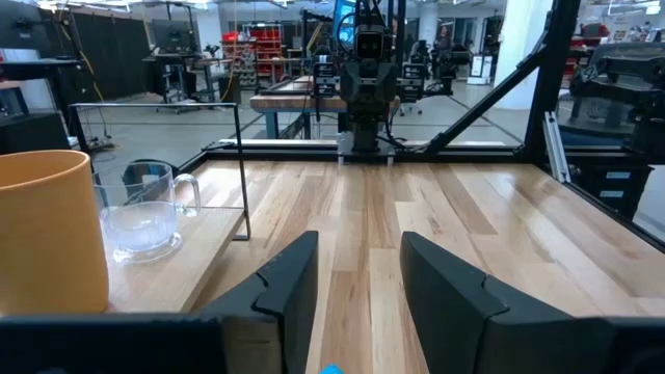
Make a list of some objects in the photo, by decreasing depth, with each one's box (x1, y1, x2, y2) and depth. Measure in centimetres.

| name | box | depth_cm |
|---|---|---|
| red storage rack | [249, 26, 284, 76] | 437.6 |
| wooden workbench | [249, 76, 400, 139] | 179.2 |
| wooden workbench | [194, 161, 665, 374] | 48.6 |
| clear glass mug | [92, 162, 201, 263] | 32.4 |
| wooden shelf | [104, 208, 243, 313] | 30.5 |
| orange cup | [0, 151, 108, 315] | 21.5 |

